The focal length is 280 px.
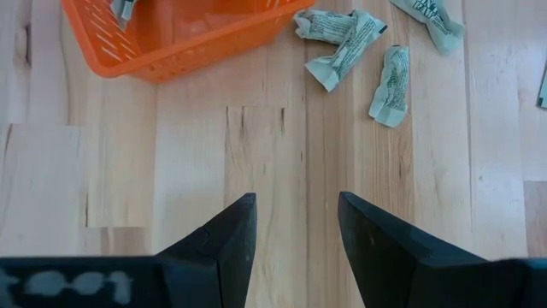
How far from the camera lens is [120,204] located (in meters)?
0.17

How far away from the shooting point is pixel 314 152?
18.7 cm

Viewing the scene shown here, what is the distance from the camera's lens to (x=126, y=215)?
0.558 ft

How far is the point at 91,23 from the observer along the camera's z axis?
0.13 m

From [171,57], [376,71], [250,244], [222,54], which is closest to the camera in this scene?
[250,244]

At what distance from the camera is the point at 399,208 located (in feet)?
0.63

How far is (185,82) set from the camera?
18.1cm

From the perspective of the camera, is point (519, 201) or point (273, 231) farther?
point (519, 201)

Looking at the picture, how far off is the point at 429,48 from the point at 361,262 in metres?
0.19

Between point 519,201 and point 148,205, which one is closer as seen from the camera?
point 148,205

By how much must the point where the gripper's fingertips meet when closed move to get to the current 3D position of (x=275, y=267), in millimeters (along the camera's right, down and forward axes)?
(-10, 52, 69)

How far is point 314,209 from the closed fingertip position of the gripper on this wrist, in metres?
0.08

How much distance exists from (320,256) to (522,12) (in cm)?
24.5

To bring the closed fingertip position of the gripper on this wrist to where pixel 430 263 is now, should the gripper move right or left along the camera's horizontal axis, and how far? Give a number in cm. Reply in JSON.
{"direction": "right", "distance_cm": 2.1}

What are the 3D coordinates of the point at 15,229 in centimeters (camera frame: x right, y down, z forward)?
(-15.4, 4.3, 16.2)

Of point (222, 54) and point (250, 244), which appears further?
point (222, 54)

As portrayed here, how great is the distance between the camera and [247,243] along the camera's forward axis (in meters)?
0.08

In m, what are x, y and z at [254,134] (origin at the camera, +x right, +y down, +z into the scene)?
(-0.014, -0.015, 0.183)

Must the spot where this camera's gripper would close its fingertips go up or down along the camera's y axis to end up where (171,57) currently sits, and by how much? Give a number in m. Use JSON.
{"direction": "up", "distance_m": 0.066}

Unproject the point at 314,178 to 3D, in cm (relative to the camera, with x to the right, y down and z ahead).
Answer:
(2.6, 1.4, 18.6)

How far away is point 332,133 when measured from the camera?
19.0 centimetres

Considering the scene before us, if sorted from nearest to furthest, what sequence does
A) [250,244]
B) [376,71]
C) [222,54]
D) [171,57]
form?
[250,244] → [171,57] → [222,54] → [376,71]

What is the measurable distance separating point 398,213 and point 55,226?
0.721ft

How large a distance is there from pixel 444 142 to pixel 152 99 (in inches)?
8.04

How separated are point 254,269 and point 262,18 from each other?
0.476 ft

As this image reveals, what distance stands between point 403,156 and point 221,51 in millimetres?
141

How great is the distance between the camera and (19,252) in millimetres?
162
